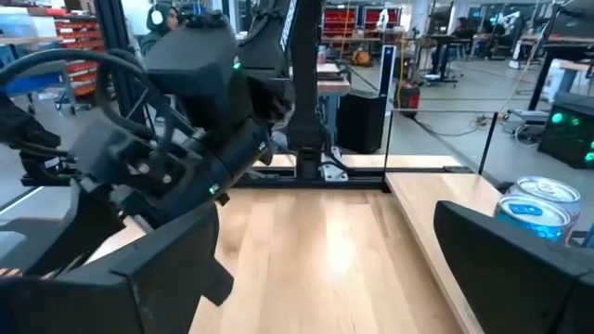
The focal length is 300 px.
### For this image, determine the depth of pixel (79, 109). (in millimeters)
4003

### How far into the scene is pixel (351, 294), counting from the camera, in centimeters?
40.4

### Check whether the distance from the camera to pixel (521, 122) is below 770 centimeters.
Yes

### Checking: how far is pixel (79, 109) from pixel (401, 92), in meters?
4.211

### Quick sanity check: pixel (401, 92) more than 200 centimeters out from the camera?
Yes

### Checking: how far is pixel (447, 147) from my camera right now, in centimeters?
294.5

